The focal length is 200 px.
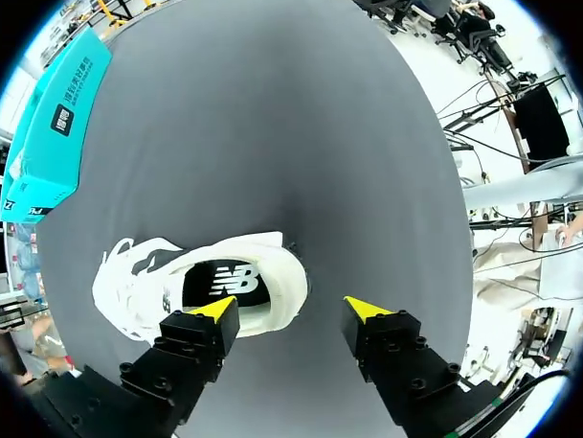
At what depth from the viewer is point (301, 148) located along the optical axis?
24.4 centimetres

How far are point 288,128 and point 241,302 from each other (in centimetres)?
21.4

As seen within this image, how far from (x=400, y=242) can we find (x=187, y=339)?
264 mm

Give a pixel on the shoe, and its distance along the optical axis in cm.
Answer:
[208,284], 18.7 cm

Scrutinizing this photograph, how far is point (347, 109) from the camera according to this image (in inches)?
10.01

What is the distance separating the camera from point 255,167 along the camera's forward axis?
237 mm

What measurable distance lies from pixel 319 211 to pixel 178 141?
0.693 feet

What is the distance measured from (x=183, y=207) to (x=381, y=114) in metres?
0.31

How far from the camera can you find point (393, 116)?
10.27 inches

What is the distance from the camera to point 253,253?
145 millimetres

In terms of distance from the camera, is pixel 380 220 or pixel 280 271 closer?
pixel 280 271

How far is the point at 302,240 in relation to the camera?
235 millimetres

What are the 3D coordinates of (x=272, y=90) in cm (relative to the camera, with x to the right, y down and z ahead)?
(-2.7, -18.4, 24.7)

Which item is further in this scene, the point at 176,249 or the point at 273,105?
the point at 273,105

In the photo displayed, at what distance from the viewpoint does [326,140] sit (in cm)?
24.8

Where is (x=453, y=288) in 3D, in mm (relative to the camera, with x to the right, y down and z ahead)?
(279, 117, 250)

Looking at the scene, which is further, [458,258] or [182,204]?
[458,258]

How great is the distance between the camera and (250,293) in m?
0.19
